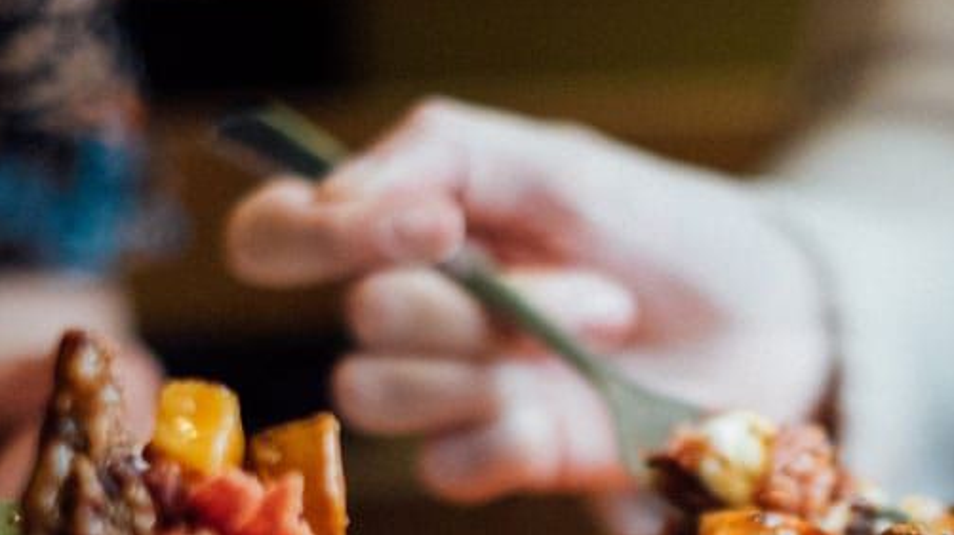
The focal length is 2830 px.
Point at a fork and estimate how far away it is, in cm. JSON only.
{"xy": [467, 269], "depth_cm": 84.4}
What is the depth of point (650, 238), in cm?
95.5
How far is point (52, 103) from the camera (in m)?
1.056
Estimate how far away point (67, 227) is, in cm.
109.0
